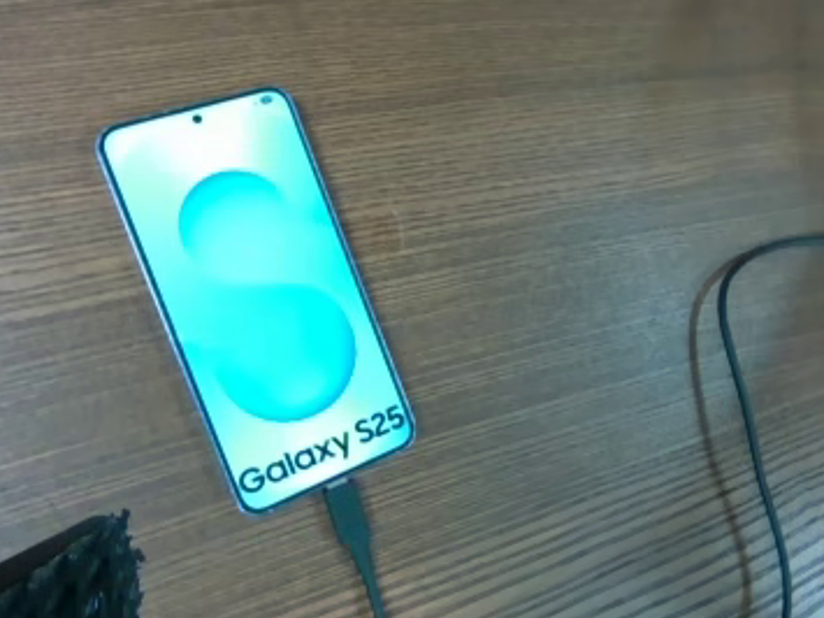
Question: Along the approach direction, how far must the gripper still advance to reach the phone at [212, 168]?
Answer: Roughly 19.1 centimeters.

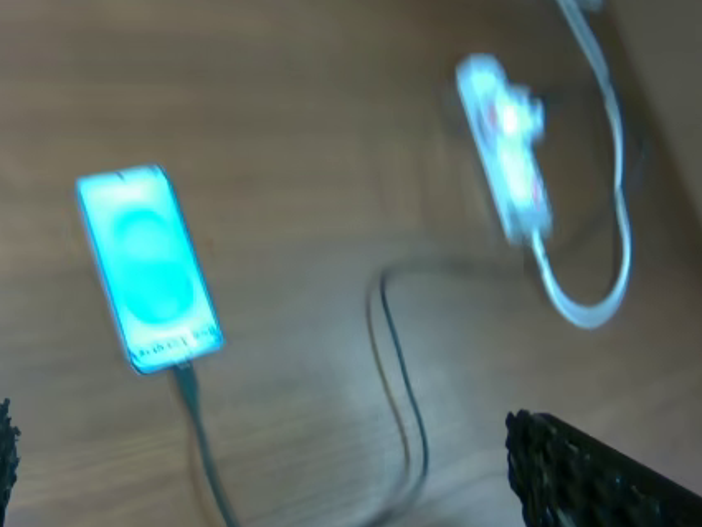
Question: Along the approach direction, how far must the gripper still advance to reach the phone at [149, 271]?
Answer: Roughly 27.3 centimeters.

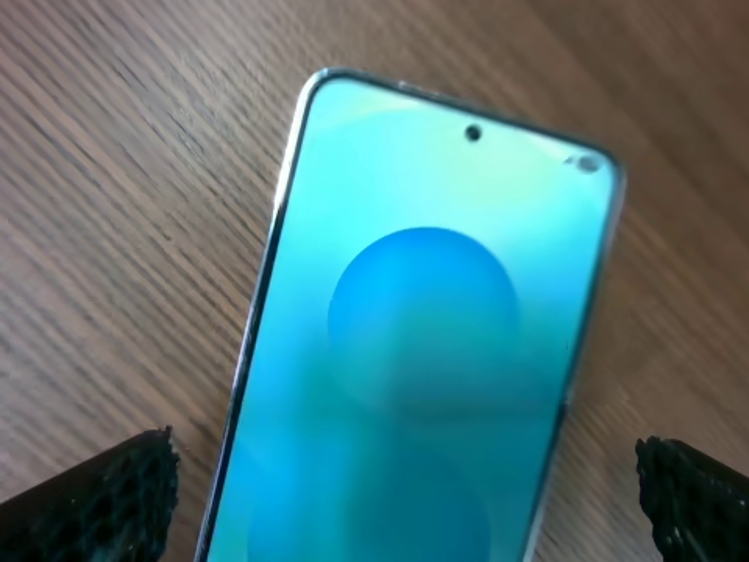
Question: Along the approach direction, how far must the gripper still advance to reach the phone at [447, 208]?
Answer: Roughly 3.5 centimeters.

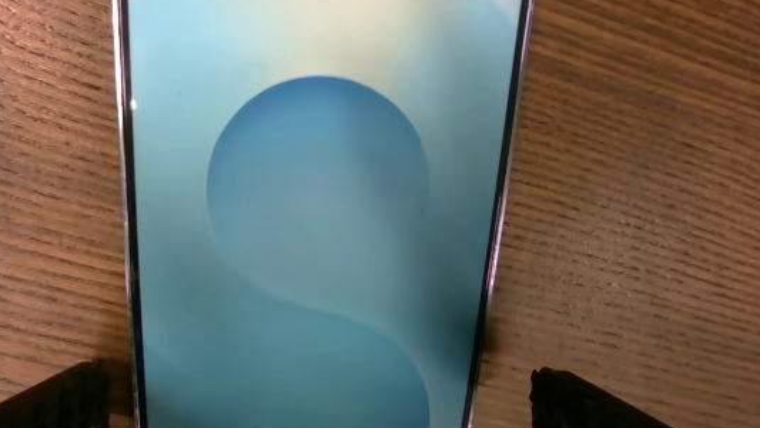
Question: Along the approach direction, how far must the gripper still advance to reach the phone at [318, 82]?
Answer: Roughly 1.6 centimeters.

